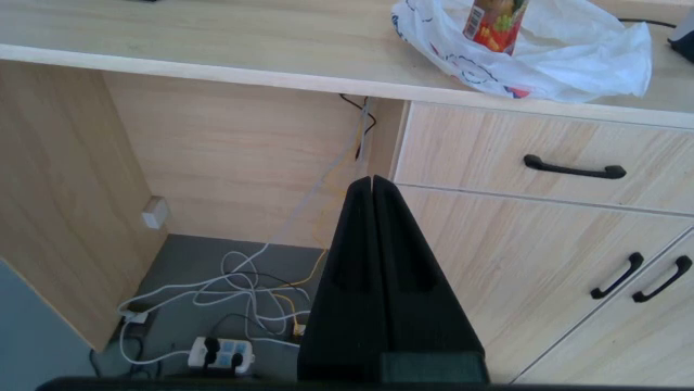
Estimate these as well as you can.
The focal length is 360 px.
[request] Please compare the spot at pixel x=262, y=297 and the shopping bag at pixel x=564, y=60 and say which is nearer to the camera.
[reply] shopping bag at pixel x=564, y=60
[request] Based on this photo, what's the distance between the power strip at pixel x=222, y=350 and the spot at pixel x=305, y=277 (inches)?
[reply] 13.6
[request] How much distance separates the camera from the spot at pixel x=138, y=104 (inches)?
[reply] 38.4
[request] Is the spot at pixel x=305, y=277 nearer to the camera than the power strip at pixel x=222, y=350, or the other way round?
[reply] power strip at pixel x=222, y=350
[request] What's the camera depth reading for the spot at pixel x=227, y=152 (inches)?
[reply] 42.1
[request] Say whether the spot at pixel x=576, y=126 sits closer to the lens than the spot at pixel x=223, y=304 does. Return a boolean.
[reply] True
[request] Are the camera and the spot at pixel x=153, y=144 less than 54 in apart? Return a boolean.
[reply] True
